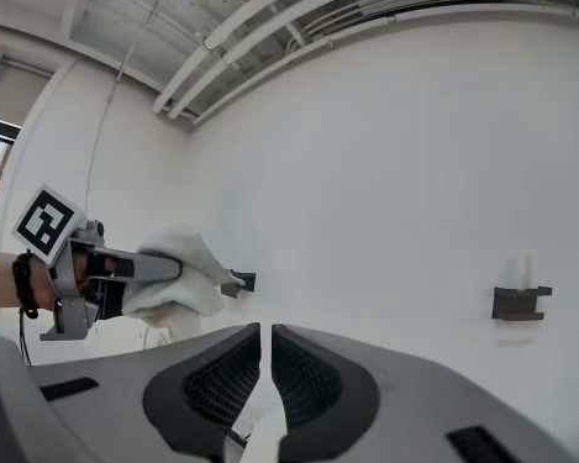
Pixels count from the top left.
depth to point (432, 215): 61.7 cm.
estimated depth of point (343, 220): 80.3 cm.
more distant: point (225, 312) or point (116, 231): Point (116, 231).
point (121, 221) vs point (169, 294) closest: Point (169, 294).
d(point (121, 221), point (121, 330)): 101.5 cm.
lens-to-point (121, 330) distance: 115.1 cm.
